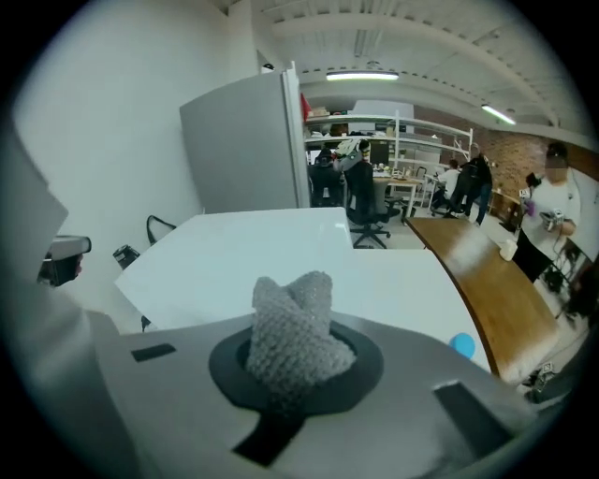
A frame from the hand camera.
Relative to the camera, pixel (395, 223) is deeper than pixel (395, 182) by 0.32 m.
Pixel (243, 154) sits 0.55 m from the camera.
Checking pixel (256, 182) against pixel (401, 229), the farther from the camera turns out to be pixel (401, 229).
Seen from the camera, pixel (378, 137) lies at a depth of 2.31 m.
Pixel (247, 337) is at a depth of 0.06 m.
